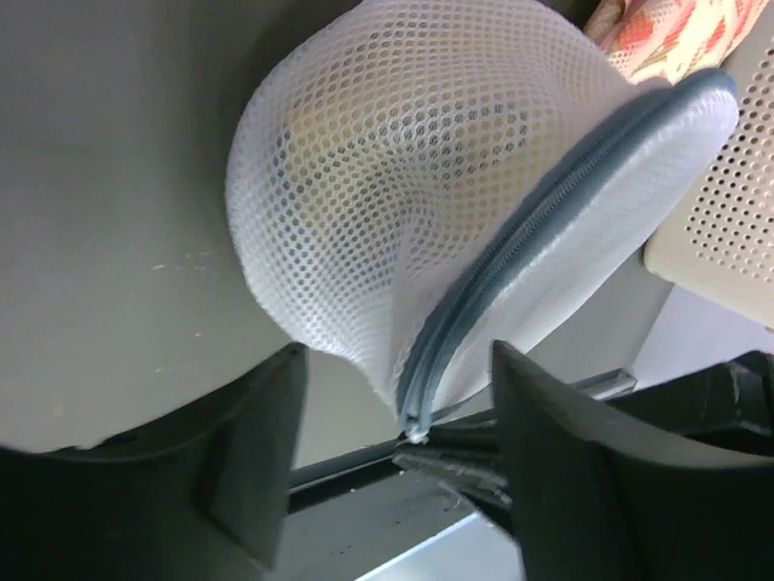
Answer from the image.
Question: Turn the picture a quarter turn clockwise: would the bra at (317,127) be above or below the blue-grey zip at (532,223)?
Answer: above

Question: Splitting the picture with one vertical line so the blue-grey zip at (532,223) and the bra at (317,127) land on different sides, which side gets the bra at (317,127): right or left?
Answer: left

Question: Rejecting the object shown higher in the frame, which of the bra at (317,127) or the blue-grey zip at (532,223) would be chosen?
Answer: the blue-grey zip

